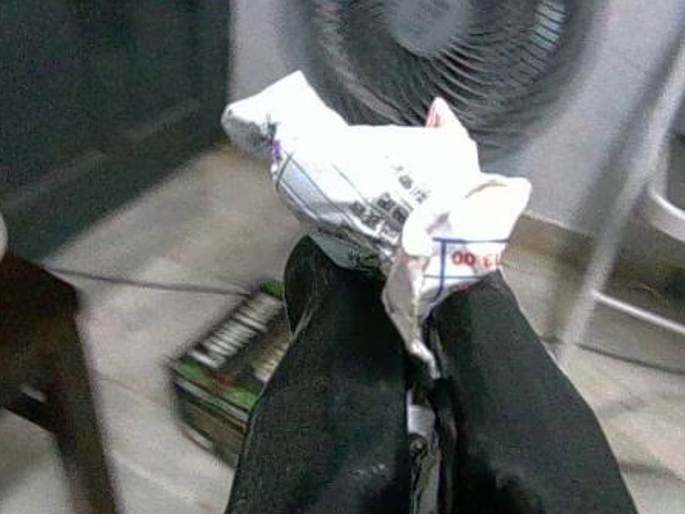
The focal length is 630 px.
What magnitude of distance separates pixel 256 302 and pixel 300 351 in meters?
0.89

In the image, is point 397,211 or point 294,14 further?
point 294,14

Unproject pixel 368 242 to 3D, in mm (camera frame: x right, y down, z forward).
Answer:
(3, -2, 71)

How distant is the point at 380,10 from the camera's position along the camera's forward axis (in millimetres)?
502

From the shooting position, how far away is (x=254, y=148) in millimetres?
84

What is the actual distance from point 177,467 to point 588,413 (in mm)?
909

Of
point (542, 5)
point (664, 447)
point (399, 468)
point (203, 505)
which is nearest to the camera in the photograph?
point (399, 468)

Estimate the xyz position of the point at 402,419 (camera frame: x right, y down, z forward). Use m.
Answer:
(0.006, 0.016, 0.061)

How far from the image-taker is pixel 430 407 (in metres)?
0.07

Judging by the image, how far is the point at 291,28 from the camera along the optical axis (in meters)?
0.52

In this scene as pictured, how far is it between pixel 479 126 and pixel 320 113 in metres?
0.47

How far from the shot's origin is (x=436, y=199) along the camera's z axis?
6.7cm

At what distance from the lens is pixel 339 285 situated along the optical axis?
74 millimetres

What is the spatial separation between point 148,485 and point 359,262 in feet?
2.93

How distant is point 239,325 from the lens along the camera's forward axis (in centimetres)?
90.9

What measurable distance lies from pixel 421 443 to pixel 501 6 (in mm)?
486

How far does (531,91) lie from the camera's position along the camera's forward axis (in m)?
0.50

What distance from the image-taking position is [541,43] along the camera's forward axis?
1.613 ft

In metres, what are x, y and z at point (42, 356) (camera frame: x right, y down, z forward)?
(-0.246, 0.081, 0.515)

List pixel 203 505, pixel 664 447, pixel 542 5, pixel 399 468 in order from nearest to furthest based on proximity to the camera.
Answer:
pixel 399 468 → pixel 542 5 → pixel 203 505 → pixel 664 447

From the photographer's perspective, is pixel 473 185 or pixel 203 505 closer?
pixel 473 185

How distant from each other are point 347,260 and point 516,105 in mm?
475

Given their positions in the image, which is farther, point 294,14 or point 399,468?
point 294,14
